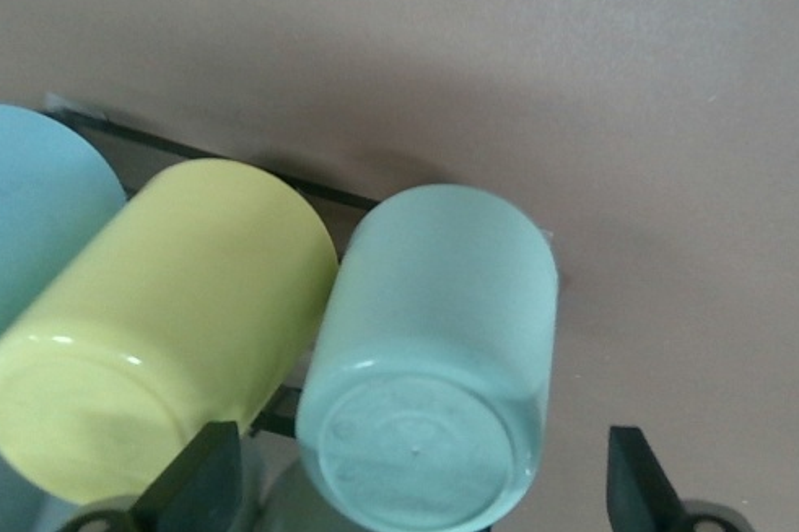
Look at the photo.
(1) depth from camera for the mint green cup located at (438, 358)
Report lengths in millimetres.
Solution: Roughly 142 millimetres.
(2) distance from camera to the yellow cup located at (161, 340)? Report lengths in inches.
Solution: Its depth is about 5.4 inches.
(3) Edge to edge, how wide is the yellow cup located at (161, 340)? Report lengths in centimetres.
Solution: Roughly 6.1 centimetres.
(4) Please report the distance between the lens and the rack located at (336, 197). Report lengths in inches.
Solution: Roughly 11.5 inches from the viewpoint.
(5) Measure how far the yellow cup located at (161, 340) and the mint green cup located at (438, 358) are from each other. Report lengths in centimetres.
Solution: The distance is about 6.1 centimetres.
